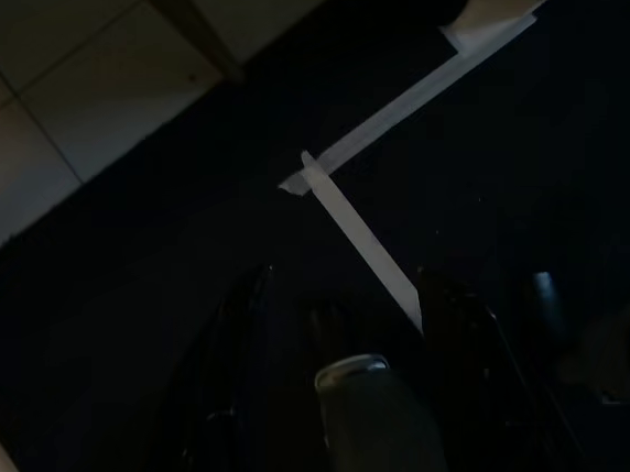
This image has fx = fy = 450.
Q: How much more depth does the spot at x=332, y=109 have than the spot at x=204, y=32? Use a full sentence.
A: Depth-wise, the spot at x=332, y=109 exceeds the spot at x=204, y=32 by 138 millimetres.
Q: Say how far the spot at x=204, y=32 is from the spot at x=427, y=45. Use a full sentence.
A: The real-world distance between the spot at x=204, y=32 and the spot at x=427, y=45 is approximately 353 millimetres.
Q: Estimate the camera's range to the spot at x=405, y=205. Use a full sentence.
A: The depth of the spot at x=405, y=205 is 698 millimetres.
